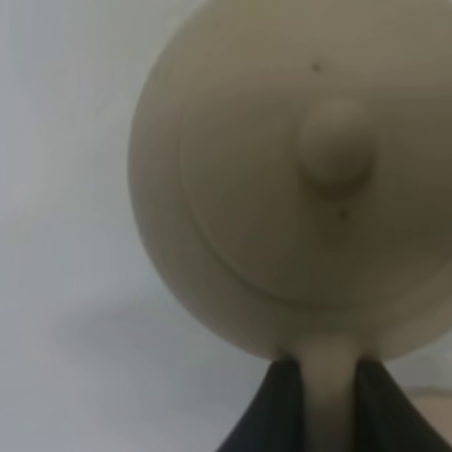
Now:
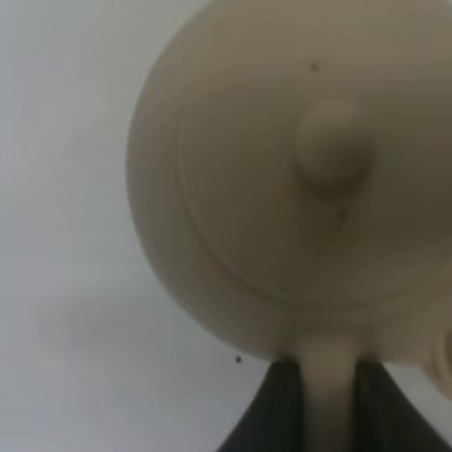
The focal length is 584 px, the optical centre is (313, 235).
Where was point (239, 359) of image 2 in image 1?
hidden
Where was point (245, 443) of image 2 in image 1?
on the gripper
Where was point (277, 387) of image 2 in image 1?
on the gripper
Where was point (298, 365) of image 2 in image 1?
on the gripper
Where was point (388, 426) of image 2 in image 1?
on the gripper
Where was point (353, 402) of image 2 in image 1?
on the gripper
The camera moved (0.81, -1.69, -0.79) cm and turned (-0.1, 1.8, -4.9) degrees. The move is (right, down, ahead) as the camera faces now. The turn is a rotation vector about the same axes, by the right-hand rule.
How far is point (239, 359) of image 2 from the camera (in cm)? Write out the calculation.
In image 1: hidden, so can't triangulate
Depth by eye ≈ 27.5 cm
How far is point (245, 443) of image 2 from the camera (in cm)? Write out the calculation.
In image 1: it moves with the camera, so can't triangulate
Depth by eye ≈ 8.7 cm
